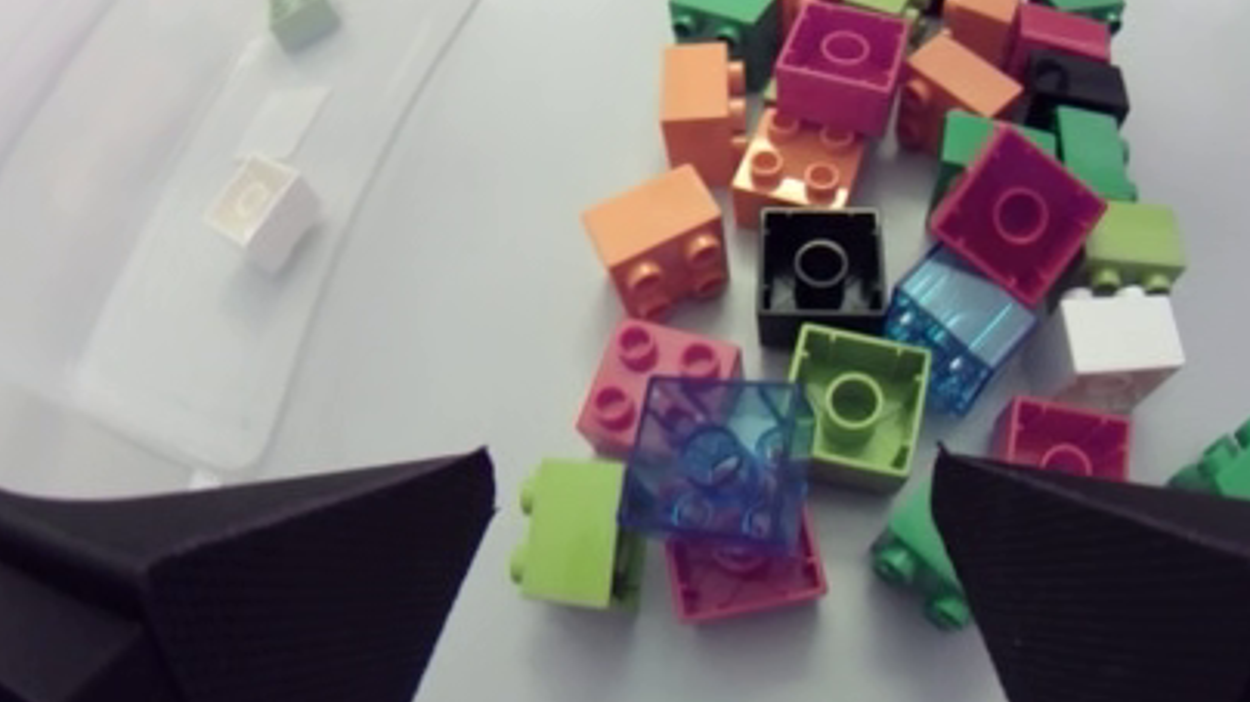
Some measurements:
Q1. Jaw opening for the translucent blue brick at (716,483) (centimetres)? A rough figure will do.
A1. 3

Q2. Is it the translucent blue brick at (716,483) or the pink square brick at (1019,214) that's farther from the camera?
A2. pink square brick

Q3. Camera distance of the green block at (858,372) (centimetres)? A rough figure will do.
A3. 17

